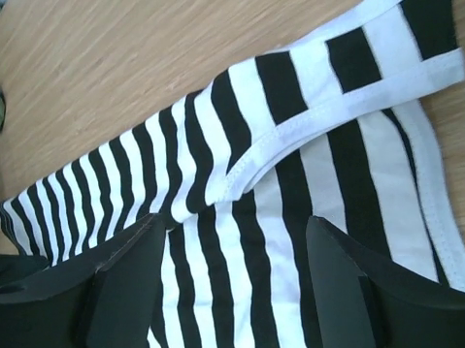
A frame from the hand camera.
The lateral move that lines the hand up with the striped cloth at (311,127) is 0.040 meters right.
Seen from the camera, the striped cloth at (311,127) lies at a depth of 0.203 meters.
